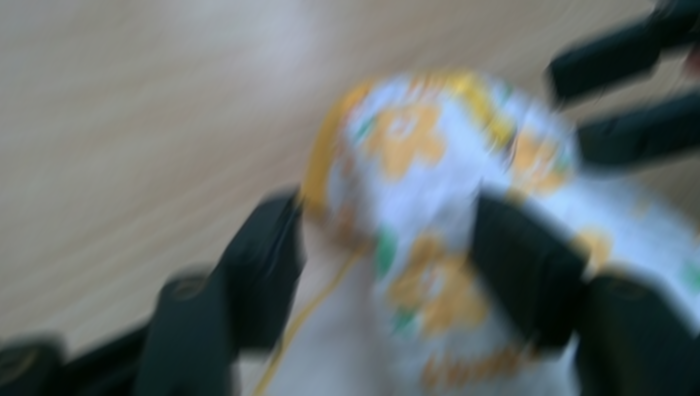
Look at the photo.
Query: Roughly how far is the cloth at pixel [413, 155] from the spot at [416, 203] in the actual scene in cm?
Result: 1.6
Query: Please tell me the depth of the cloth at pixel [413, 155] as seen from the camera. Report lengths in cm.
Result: 11.4
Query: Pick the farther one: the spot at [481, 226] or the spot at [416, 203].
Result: spot at [416, 203]
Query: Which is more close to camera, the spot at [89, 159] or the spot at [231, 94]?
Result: spot at [89, 159]
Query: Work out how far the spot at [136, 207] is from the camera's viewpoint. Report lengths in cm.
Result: 15.9
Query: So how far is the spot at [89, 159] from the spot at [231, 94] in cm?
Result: 7.6
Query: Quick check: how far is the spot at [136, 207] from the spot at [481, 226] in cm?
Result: 14.6
